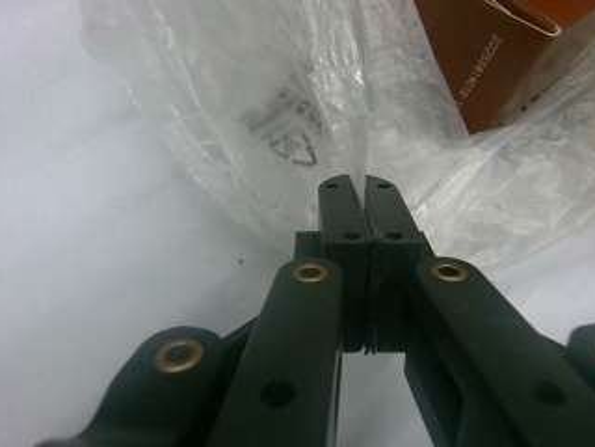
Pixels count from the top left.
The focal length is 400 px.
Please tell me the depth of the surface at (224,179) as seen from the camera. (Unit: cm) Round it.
Somewhere near 13 cm.
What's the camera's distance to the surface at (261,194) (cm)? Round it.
It's roughly 12 cm from the lens.
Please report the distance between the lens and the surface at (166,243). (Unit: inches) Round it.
About 5 in from the camera.
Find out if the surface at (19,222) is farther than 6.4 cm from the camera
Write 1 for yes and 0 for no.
1
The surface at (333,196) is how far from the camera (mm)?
99 mm from the camera.
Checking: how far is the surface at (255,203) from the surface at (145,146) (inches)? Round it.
roughly 2 in
